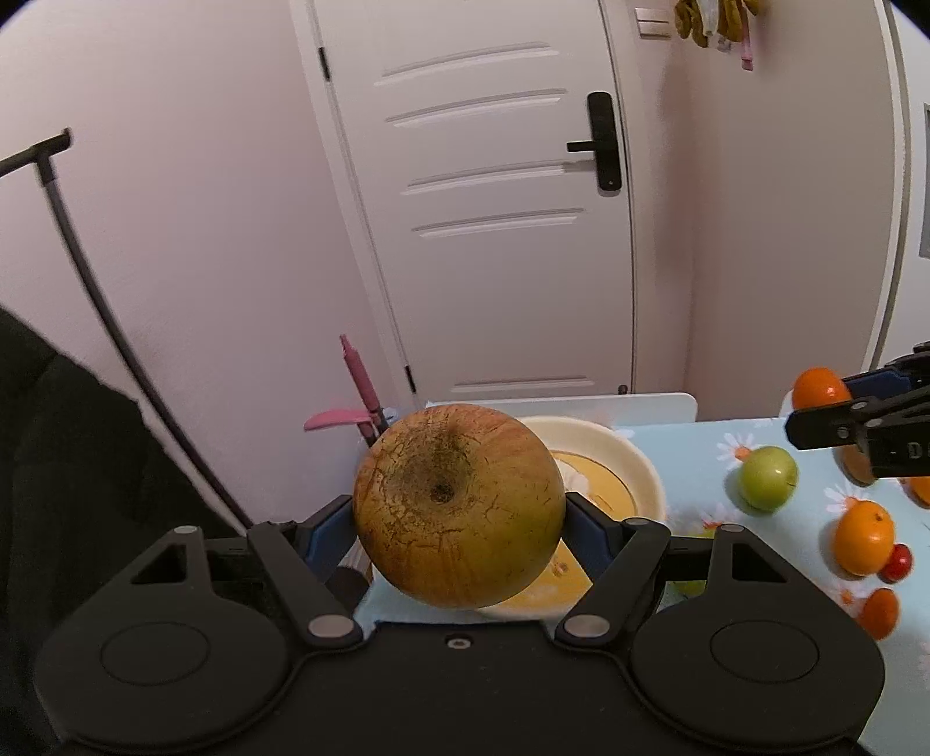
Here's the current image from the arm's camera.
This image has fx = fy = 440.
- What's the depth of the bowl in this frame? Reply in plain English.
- Estimated at 33.9cm.
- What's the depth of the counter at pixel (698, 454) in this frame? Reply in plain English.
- Estimated at 36.4cm.
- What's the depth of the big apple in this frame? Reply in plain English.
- Estimated at 11.9cm.
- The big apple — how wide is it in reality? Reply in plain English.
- That'd be about 6.5cm.
